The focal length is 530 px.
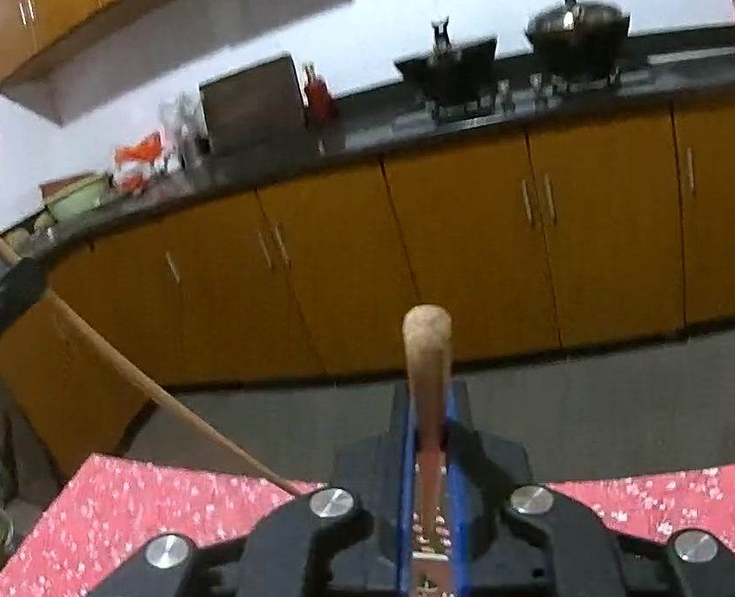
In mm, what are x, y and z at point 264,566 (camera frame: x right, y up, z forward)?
(-15, -38, 67)

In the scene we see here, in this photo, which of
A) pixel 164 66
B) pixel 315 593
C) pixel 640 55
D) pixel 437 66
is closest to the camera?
pixel 315 593

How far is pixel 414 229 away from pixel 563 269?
0.417m

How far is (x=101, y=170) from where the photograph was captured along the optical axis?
228.4cm

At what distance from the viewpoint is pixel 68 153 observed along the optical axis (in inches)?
90.26

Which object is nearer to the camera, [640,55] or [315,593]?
[315,593]

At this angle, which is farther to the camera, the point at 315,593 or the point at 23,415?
the point at 23,415

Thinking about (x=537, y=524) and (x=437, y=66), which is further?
(x=437, y=66)

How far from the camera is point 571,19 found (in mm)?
1223

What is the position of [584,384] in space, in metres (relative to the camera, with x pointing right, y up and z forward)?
(0.608, -0.248, 1.400)

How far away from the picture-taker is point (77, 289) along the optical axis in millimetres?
1689

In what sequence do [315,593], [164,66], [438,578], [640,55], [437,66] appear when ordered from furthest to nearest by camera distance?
[164,66], [640,55], [437,66], [438,578], [315,593]

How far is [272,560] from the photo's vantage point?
68 mm

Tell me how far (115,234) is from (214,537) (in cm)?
148.6

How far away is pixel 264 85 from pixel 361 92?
1.233ft

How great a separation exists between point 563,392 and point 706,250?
568mm

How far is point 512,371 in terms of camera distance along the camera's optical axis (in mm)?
1561

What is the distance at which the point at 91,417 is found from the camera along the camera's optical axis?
5.460ft

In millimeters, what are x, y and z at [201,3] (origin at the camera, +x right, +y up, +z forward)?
(-691, 1146, 1797)

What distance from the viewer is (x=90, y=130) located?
2202 millimetres

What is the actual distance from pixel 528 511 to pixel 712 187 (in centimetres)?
139.1

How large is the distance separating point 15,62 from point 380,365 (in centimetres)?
194.0

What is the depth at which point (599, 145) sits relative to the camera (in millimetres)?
1170
